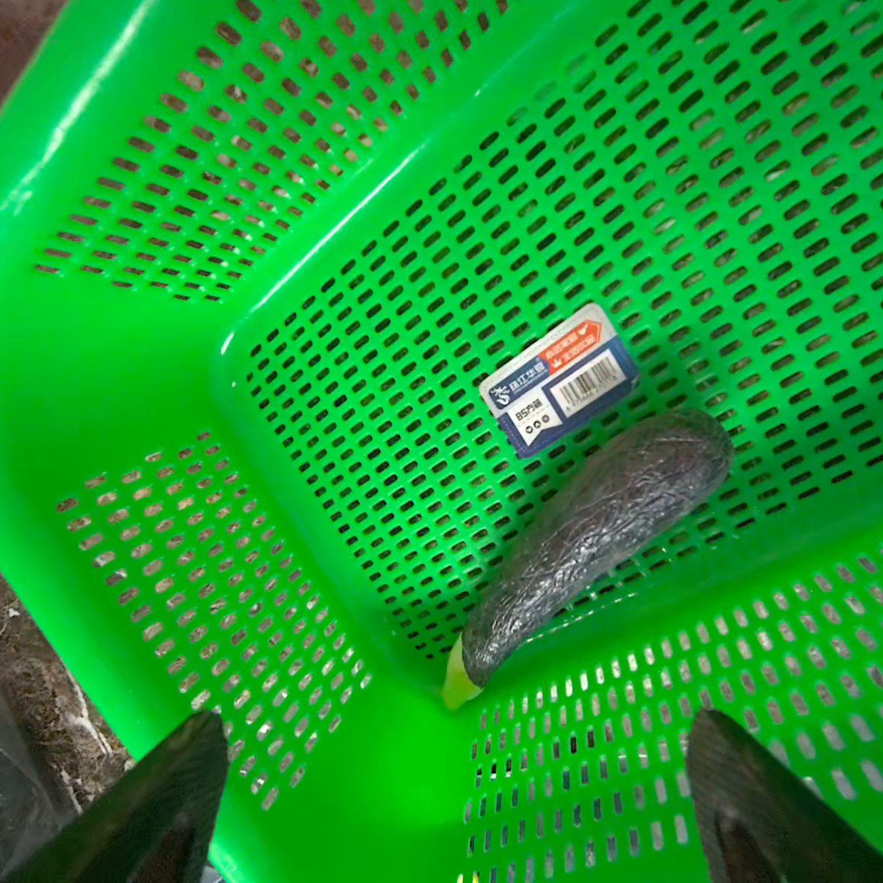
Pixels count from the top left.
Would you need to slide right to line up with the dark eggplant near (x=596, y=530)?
yes
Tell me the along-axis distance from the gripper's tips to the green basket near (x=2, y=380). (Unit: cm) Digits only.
8.8
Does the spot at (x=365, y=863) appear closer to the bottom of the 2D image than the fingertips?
yes
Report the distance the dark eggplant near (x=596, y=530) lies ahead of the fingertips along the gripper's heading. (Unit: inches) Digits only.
3.3
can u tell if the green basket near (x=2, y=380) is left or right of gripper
left
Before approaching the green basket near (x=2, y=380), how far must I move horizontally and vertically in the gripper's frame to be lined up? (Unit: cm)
left 14.5; up 3.6
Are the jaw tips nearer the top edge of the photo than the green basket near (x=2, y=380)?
no
